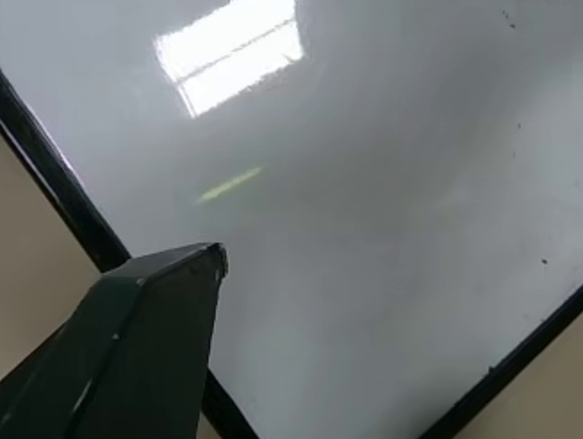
Does the camera see point [580, 27] from a shorter distance than point [321, 432]? Reply YES or NO. NO.
What is the depth value of point [114, 211], in millimeters? Leave out the unit. 115
What's the z-distance of point [468, 184] from the camera, in millimeters? Leave out the unit. 133
Give me the depth of point [580, 182]. I need it in millimeters. Leave out the unit. 140
Looking at this photo, what's the depth of point [582, 320], in millimeters? Leave out the unit. 142
